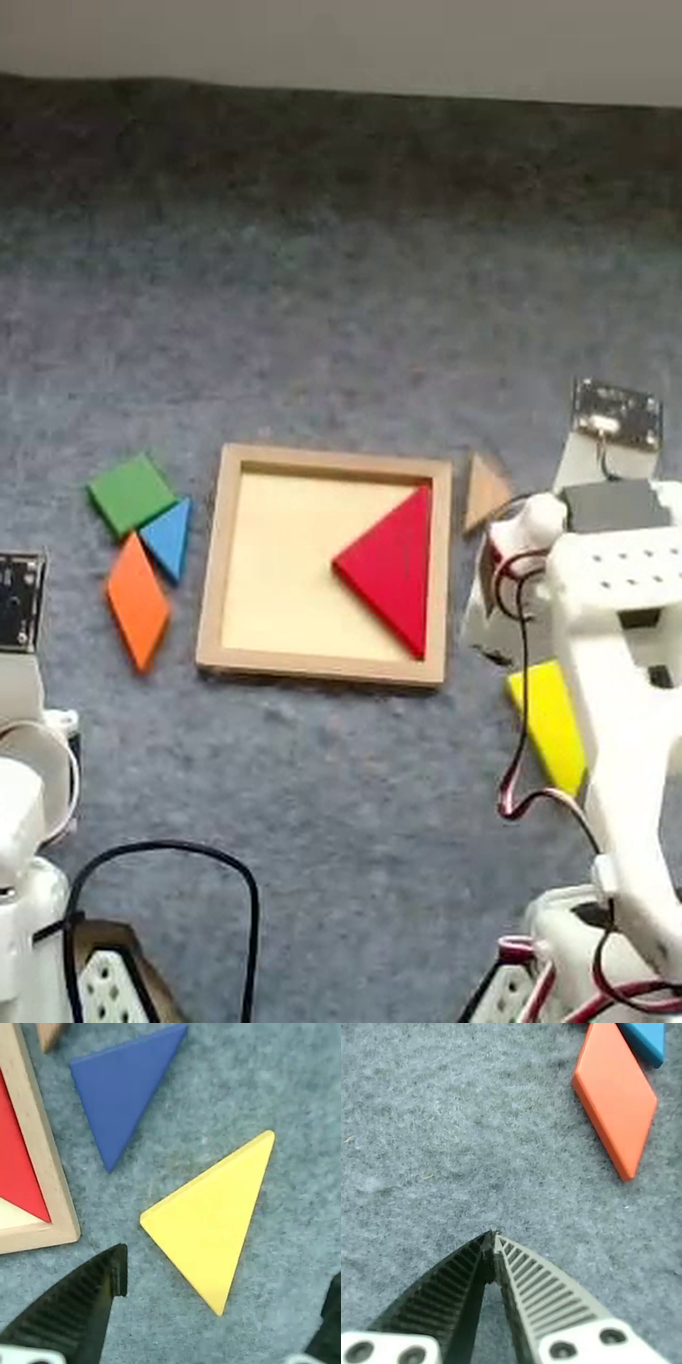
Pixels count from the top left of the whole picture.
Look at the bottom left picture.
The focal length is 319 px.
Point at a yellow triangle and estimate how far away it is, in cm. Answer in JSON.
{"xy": [214, 1218], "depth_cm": 14.5}
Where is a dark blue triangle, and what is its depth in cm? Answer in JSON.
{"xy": [121, 1088], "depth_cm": 12.4}
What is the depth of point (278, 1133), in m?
0.137
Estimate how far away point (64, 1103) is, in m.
0.136
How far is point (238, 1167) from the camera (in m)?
0.136
